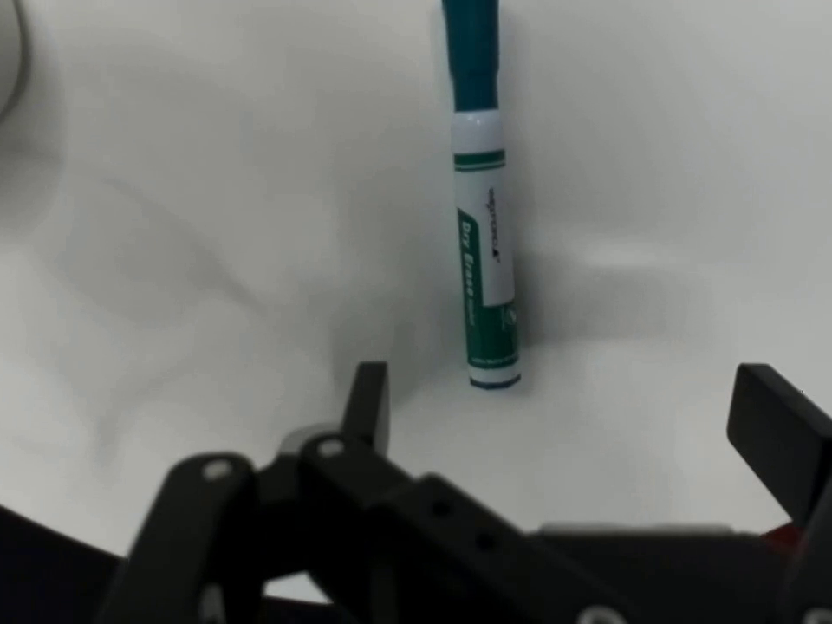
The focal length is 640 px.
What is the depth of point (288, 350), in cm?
24.8
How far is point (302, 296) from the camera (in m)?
0.24
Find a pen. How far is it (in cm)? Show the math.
Location: (484, 224)
Edge pixels: (454, 195), (510, 191)
Apparent span = √((510 - 454)² + (195 - 191)²) = 56 px
True span ≈ 1.9 cm
Depth = focal length × true span / apparent span = 640 × 1.9 / 56 = 21.7 cm
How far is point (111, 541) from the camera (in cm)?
28.2
